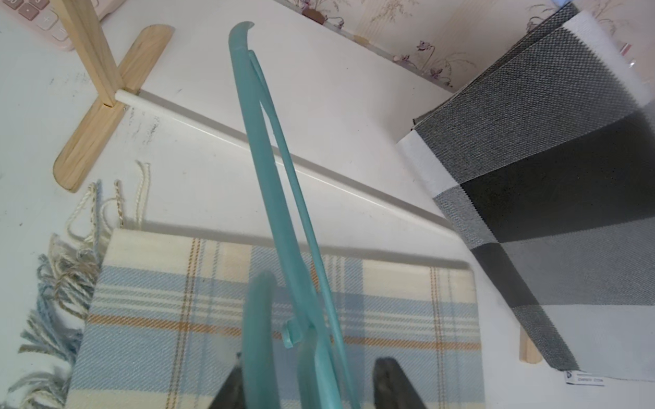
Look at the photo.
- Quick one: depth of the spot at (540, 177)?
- 31.2cm
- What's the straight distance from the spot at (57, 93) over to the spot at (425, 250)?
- 47.7cm
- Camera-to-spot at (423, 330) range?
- 44.0cm
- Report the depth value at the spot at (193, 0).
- 46.2cm
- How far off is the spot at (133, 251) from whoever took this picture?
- 35.8cm
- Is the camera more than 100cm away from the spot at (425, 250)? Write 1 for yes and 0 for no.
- 0
